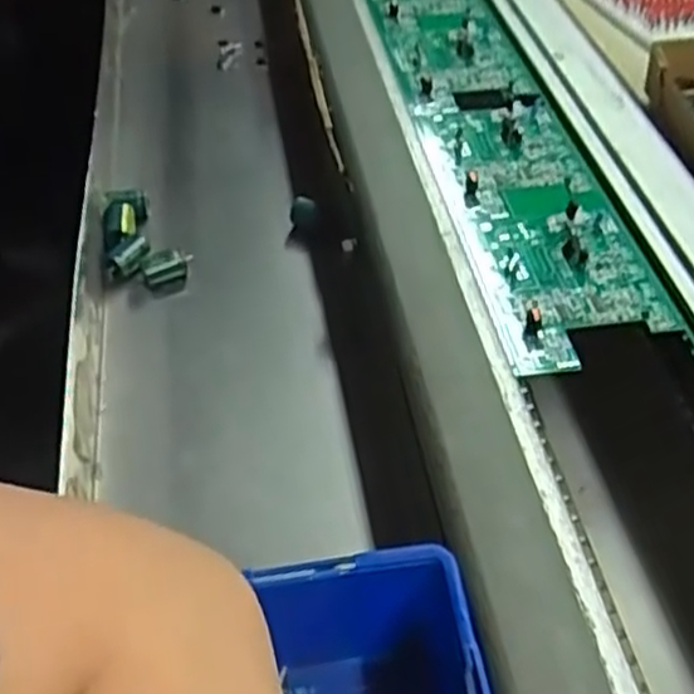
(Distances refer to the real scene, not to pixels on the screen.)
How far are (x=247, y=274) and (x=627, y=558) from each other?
0.903 feet

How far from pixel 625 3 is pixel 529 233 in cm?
29.6

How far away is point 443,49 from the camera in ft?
2.000

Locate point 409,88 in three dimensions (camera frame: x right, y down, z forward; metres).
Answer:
(0.043, -0.177, 0.570)

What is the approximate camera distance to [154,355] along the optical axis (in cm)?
48.7

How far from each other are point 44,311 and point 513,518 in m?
1.420

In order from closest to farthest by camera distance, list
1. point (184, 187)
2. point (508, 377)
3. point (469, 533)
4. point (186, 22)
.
point (469, 533)
point (508, 377)
point (184, 187)
point (186, 22)

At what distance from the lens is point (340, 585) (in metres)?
0.327

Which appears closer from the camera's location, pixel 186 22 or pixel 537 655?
pixel 537 655

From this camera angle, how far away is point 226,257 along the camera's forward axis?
560mm

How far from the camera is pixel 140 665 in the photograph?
20.9cm

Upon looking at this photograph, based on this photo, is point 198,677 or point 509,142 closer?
point 198,677

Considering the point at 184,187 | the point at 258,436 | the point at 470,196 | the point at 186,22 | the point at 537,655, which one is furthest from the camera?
the point at 186,22

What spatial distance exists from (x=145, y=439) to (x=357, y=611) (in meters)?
0.164

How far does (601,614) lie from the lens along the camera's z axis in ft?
1.050

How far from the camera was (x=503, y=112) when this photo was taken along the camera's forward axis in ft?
1.809

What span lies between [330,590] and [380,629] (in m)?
0.033

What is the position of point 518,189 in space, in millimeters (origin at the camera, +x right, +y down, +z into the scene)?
(102, -94, 501)

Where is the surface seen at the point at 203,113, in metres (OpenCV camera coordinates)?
(-0.120, -0.193, 0.689)

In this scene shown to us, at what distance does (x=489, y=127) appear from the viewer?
0.539m

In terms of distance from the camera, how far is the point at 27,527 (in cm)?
22.1
